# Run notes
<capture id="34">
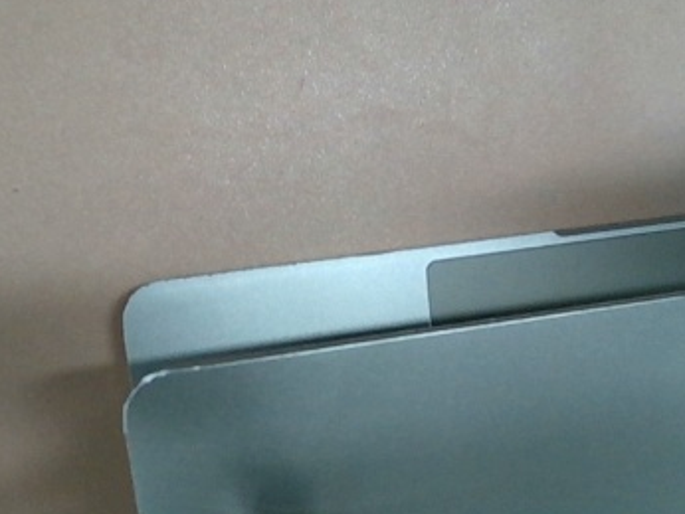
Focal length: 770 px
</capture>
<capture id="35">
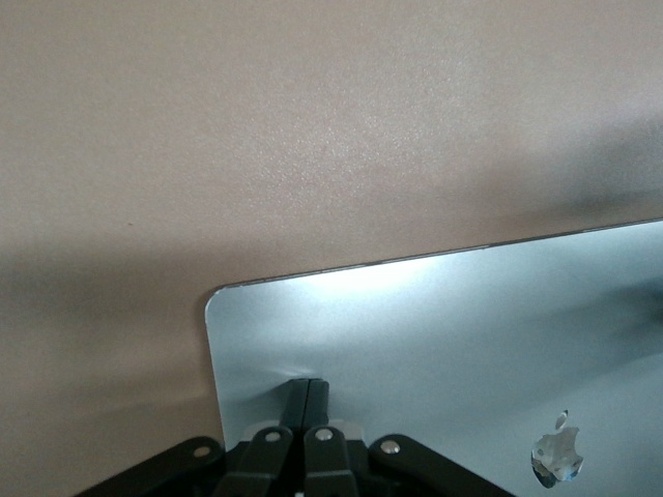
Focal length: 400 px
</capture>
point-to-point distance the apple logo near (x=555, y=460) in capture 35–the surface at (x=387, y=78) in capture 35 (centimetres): 20.6
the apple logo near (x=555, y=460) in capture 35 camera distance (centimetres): 20.6
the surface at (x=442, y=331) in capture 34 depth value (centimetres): 19.2
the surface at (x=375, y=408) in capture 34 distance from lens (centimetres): 19.0
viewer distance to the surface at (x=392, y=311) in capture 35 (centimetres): 17.3
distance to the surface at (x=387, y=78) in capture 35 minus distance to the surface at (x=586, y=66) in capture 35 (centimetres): -2.5
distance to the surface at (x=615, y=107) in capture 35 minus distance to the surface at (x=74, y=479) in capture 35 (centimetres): 4.8
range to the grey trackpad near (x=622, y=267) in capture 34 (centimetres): 23.6
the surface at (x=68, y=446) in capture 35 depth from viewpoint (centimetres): 15.0
